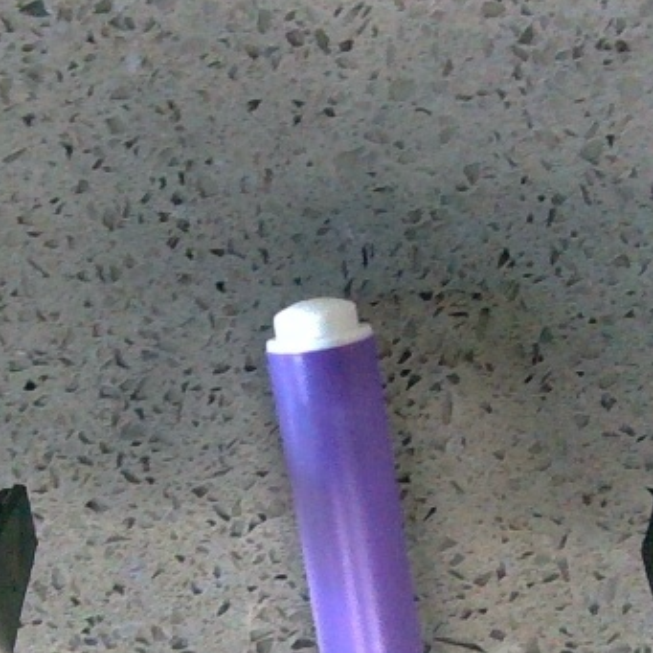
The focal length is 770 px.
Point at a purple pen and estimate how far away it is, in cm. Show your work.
Position in the image: (322, 351)
Edges: (307, 564), (405, 547)
Apparent size = sqrt((405 - 307)^2 + (564 - 547)^2) = 99 px
Real size ≈ 1.4 cm
Distance = focal length * real size / apparent size = 770 * 1.4 / 99 = 10.9 cm
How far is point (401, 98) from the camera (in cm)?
11.1
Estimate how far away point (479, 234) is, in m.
0.11
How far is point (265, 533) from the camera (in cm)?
11.9
